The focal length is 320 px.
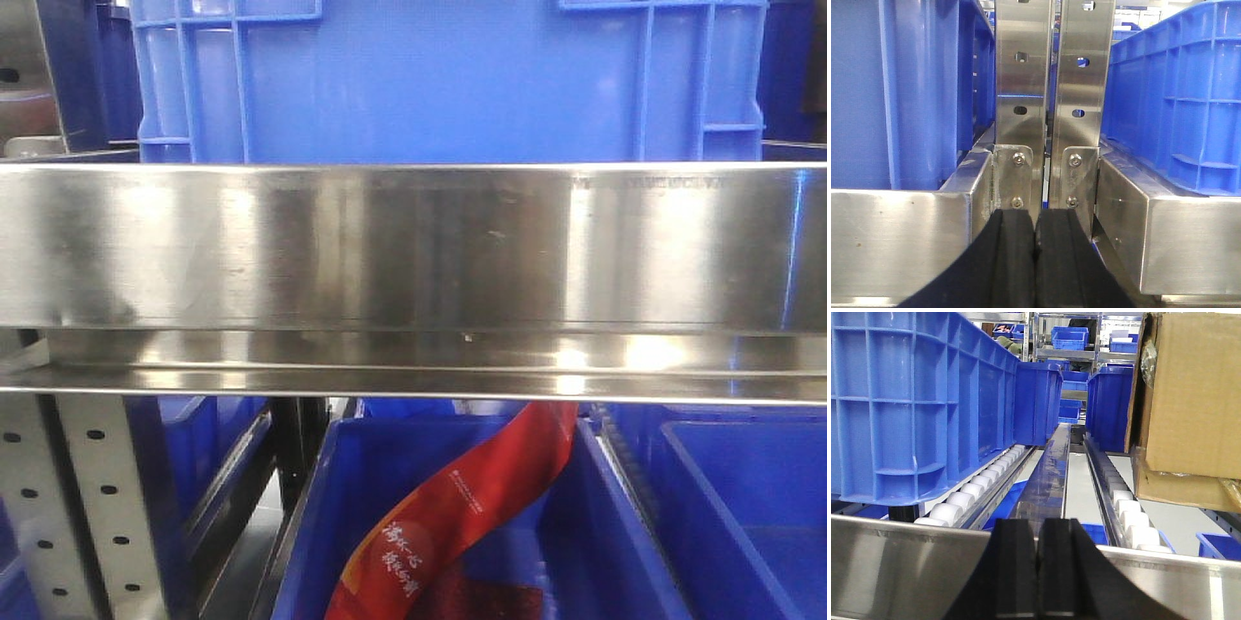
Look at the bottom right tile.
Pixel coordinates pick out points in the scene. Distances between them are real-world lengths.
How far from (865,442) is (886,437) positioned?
0.015 meters

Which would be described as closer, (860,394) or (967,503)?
(860,394)

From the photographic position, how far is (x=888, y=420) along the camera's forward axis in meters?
0.244

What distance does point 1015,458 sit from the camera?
56.6 cm

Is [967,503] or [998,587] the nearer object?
[998,587]

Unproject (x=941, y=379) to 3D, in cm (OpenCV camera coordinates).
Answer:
(-8.3, -6.8, 27.6)

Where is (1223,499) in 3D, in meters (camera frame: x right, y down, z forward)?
(0.191, 0.043, 0.326)

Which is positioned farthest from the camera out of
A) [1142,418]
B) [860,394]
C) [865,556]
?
[1142,418]

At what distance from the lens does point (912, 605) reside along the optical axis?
0.211 meters

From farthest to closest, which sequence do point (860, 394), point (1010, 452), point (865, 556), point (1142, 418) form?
point (1010, 452) → point (1142, 418) → point (860, 394) → point (865, 556)

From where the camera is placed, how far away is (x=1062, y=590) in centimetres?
7.7

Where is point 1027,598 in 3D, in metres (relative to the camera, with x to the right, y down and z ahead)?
(-0.002, 0.032, 0.072)

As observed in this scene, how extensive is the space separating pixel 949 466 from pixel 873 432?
0.084 metres

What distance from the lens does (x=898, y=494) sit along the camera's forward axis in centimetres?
25.5

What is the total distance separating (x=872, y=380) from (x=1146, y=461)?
0.259 metres

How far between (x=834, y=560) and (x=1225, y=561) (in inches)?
9.31

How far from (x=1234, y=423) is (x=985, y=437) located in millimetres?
294

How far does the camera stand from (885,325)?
23.2cm

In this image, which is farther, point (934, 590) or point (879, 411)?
point (879, 411)

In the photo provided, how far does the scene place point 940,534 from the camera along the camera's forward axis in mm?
212

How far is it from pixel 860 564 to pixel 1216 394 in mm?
325

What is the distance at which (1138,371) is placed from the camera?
0.372 metres

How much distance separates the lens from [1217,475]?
315 mm
